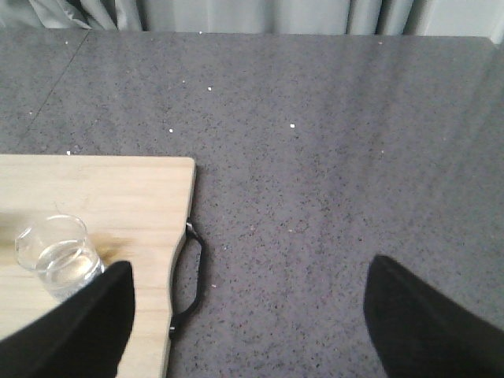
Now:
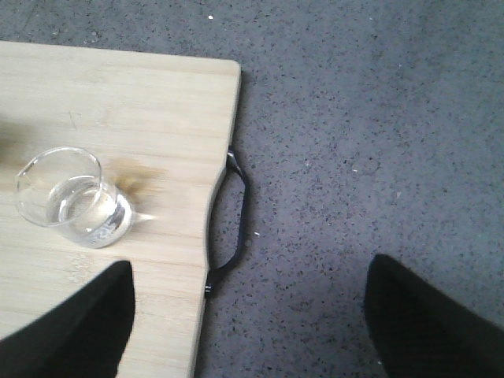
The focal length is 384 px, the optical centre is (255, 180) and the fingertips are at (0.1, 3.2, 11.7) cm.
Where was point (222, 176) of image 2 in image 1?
[182, 240]
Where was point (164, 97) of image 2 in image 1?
[133, 186]
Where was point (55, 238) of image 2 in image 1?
[39, 299]
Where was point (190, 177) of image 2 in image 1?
[155, 243]
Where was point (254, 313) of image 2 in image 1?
[213, 349]
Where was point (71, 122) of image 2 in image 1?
[56, 209]
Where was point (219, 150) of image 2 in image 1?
[179, 221]
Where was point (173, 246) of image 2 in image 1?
[141, 296]
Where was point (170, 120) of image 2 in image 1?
[139, 201]
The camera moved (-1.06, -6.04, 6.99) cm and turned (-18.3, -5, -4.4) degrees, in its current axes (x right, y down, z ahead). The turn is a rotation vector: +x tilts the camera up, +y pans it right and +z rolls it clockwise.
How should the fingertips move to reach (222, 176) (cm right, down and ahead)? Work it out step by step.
Same point in image 1: (182, 240)
Lens distortion: small
With the camera's turn undone = (182, 240) rotated by (18.3, 5, 4.4) degrees = (217, 112)
Disparity in y = 112 - 176 = -64 px
Pixels from centre = 112 - 180 = -68 px
Depth = (focal length * move down - pixels from centre * move ahead) / disparity = (384 * (-6.04) - (-68) * 6.99) / (-64) = (-2319.36 - (-475.32)) / (-64) = -1844.04 / (-64) = 28.8 cm
Right of the camera = (x - centre x) * depth / focal length = (222 - 255) * 28.8 / 384 = -2.5 cm
Down from the camera = (y - centre y) * depth / focal length = (176 - 180) * 28.8 / 384 = -0.3 cm
From the fingertips = (right, down, depth) - fingertips = (-2.5, -0.3, 28.8) - (0.1, 3.2, 11.7) = (-2.6, -3.5, 17.1) cm
Is that point where the fingertips would close? no
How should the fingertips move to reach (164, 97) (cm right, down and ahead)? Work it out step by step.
Same point in image 1: (133, 186)
Lens distortion: small
With the camera's turn undone = (133, 186) rotated by (18.3, 5, 4.4) degrees = (169, 52)
Disparity in y = 52 - 97 = -45 px
Pixels from centre = 52 - 180 = -128 px
Depth = (focal length * move down - pixels from centre * move ahead) / disparity = (384 * (-6.04) - (-128) * 6.99) / (-45) = (-2319.36 - (-894.72)) / (-45) = -1424.64 / (-45) = 31.7 cm
Right of the camera = (x - centre x) * depth / focal length = (164 - 255) * 31.7 / 384 = -7.5 cm
Down from the camera = (y - centre y) * depth / focal length = (97 - 180) * 31.7 / 384 = -6.9 cm
From the fingertips = (right, down, depth) - fingertips = (-7.5, -6.9, 31.7) - (0.1, 3.2, 11.7) = (-7.6, -10.1, 20.0) cm
Is that point where the fingertips would close? no
